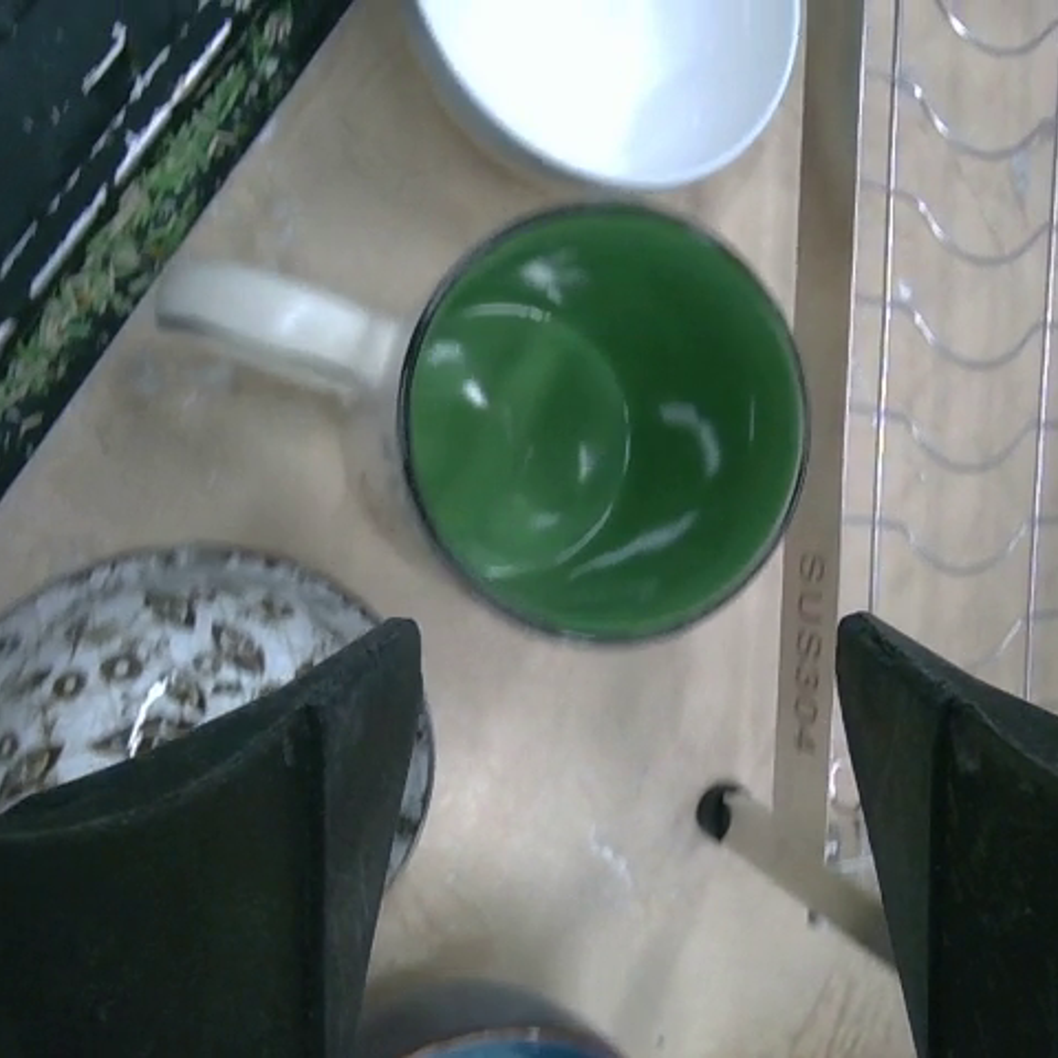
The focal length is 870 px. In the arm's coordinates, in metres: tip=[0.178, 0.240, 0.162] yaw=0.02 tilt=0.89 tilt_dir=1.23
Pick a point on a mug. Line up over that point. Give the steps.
Mug: at (580, 428)
Where the gripper would land: (535, 596)
Offset right in the picture ~ 0.048 m
Offset up in the picture ~ 0.044 m
Picture right, in the arm's axes = (cos(yaw), sin(yaw)) = (cos(0.02), sin(0.02)) = (1.000, 0.020)
Picture up, in the arm's axes = (-sin(yaw), cos(yaw)) = (-0.020, 1.000)
Move = offset right * picture right + offset up * picture up = 0.048 * (1.000, 0.020) + 0.044 * (-0.020, 1.000) = (0.047, 0.045) m
New position = tip + move = (0.178, 0.240) + (0.047, 0.045) = (0.225, 0.285) m
Length of the move = sqrt(0.047**2 + 0.045**2) = 0.065 m
Already lined up (within 0.02 m)? 0.065 >= 0.02, so no
